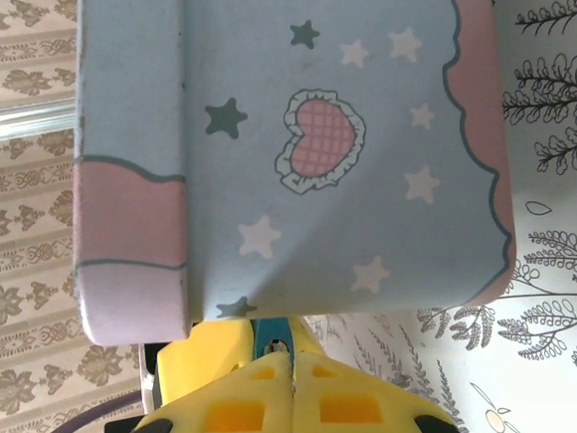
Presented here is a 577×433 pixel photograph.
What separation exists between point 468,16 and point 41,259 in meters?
0.769

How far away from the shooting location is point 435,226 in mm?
69

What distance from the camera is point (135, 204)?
2.43 inches

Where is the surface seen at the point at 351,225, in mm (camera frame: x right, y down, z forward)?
(11, 2, 68)

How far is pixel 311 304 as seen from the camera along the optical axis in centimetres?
7.1

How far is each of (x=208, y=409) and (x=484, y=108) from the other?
7.4cm

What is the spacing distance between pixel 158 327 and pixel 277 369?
0.090ft

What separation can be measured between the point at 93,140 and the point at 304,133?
3.4 cm

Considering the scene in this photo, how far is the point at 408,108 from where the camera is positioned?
7.0 cm

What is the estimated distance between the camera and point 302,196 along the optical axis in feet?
0.221

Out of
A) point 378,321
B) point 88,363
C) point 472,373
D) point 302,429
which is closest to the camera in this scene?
point 302,429

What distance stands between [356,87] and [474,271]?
0.039 meters

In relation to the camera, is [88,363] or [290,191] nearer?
[290,191]

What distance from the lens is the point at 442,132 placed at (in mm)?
70

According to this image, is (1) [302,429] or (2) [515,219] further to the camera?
(2) [515,219]

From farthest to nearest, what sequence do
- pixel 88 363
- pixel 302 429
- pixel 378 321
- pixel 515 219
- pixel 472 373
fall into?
pixel 88 363 → pixel 378 321 → pixel 472 373 → pixel 515 219 → pixel 302 429

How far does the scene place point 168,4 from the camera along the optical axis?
63 mm

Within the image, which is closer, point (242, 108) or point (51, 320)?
point (242, 108)

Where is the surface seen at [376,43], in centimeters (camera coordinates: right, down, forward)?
(1.6, -3.1, 6.9)

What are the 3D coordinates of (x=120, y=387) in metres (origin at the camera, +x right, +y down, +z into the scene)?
(-0.281, 0.287, 0.640)

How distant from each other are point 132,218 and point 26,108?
81.0 cm

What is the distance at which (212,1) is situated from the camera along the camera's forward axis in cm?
6.5

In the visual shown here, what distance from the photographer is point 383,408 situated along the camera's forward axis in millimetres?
66
